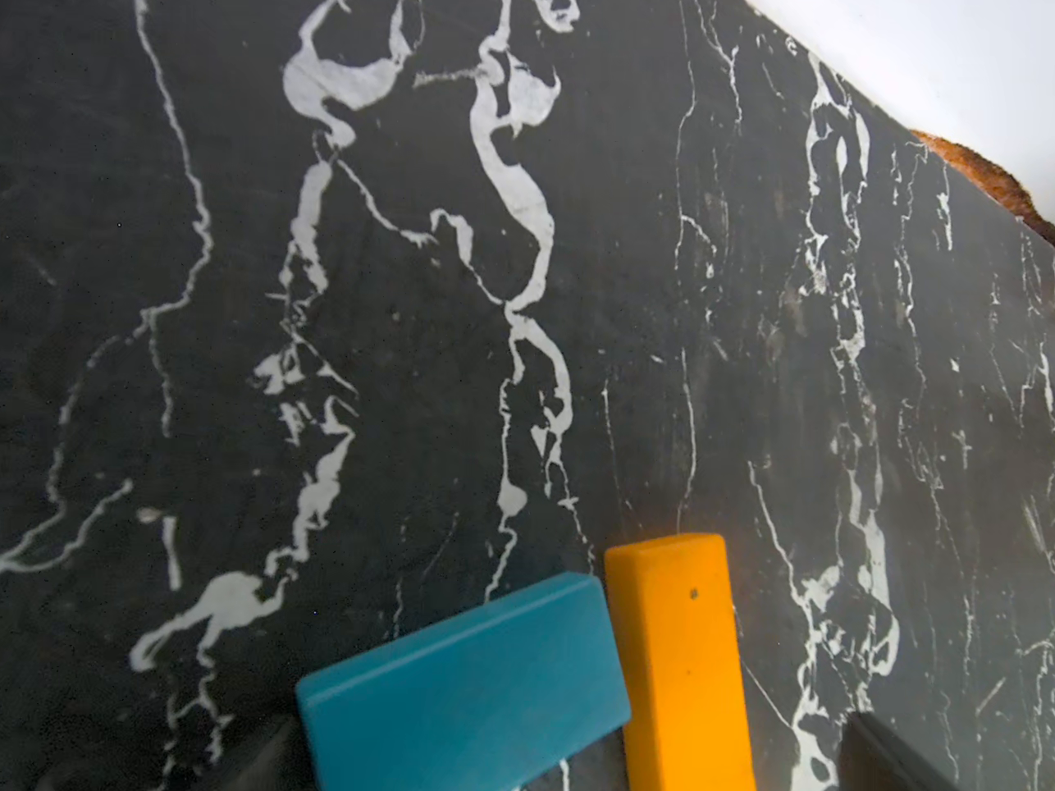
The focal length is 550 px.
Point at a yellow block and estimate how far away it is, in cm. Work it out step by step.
Position in the image: (669, 586)
Endpoints: (625, 746), (747, 732)
Apparent size = √((747 − 625)² + (746 − 732)²) = 123 px
Real size ≈ 3.1 cm
Distance = focal length × real size / apparent size = 550 × 3.1 / 123 = 13.9 cm
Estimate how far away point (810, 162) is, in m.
0.203
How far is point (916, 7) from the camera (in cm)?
22.8
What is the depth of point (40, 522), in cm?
8.5
